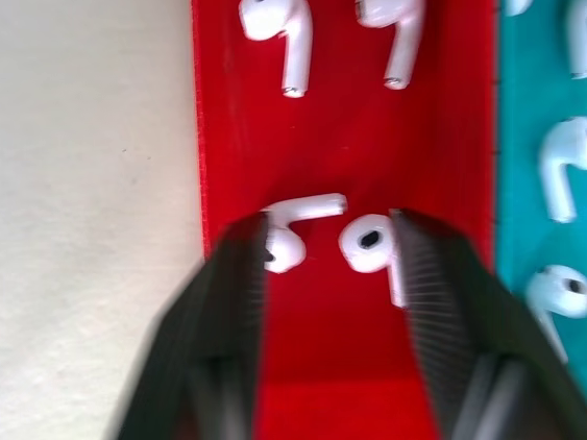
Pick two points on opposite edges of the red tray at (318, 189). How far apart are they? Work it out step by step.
True size ≈ 7.9 cm
Edges: (202, 189), (492, 189)
Apparent size = 492 - 202 = 290 px
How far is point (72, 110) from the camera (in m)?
0.137
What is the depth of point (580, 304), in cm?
12.7
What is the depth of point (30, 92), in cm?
13.6
